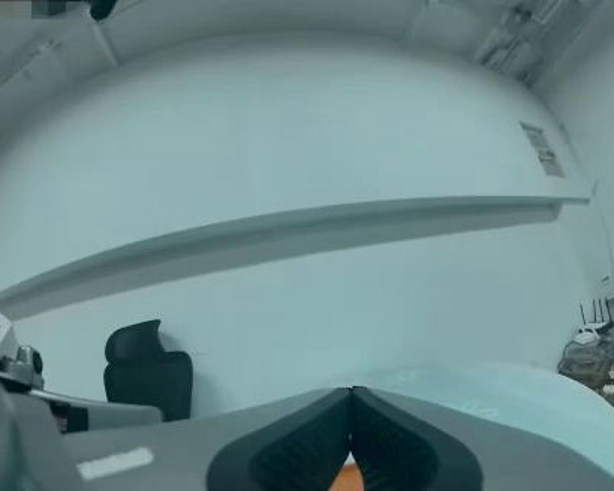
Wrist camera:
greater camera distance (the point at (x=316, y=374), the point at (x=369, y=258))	the point at (x=369, y=258)
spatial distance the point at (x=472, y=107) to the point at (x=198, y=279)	214.3 cm
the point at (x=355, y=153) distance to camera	109.9 cm
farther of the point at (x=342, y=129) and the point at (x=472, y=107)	the point at (x=472, y=107)
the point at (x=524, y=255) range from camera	111.9 cm
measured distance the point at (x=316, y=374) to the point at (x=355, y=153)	107.4 cm
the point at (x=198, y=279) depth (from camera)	104.8 cm
